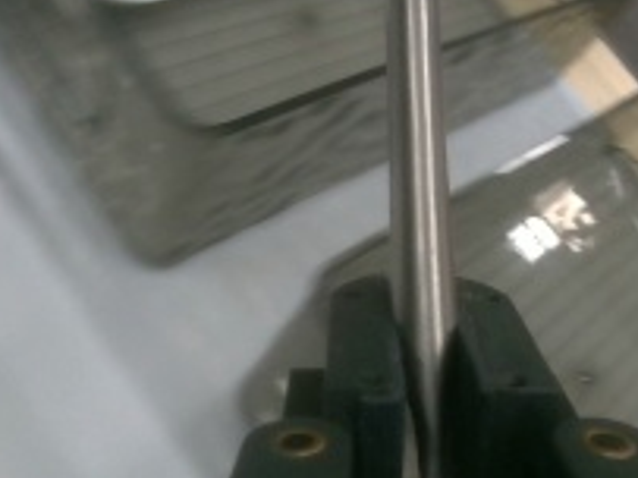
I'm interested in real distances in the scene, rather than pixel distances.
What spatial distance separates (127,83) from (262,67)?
11.9 cm

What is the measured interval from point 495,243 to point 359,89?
0.388ft

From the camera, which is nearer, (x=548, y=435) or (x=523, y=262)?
(x=548, y=435)

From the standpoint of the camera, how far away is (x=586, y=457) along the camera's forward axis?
0.213ft

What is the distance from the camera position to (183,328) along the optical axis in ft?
0.725

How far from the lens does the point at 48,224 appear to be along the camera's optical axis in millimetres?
221

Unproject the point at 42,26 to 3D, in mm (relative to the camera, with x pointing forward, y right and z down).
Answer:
(209, -81, -62)

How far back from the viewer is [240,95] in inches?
10.78

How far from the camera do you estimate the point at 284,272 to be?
0.244 m

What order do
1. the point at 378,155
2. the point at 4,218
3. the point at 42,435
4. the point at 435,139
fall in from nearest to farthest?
the point at 435,139
the point at 42,435
the point at 4,218
the point at 378,155

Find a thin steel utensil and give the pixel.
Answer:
(413, 130)

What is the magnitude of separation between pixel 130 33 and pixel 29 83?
0.170 feet

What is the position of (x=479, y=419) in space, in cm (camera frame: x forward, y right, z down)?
(7.4, 1.8, 2.0)

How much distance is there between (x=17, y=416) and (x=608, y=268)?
25.0 cm

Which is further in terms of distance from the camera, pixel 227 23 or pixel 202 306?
pixel 227 23

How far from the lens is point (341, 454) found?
66 millimetres

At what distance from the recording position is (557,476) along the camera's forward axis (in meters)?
0.066

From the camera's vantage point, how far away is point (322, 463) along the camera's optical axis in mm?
64
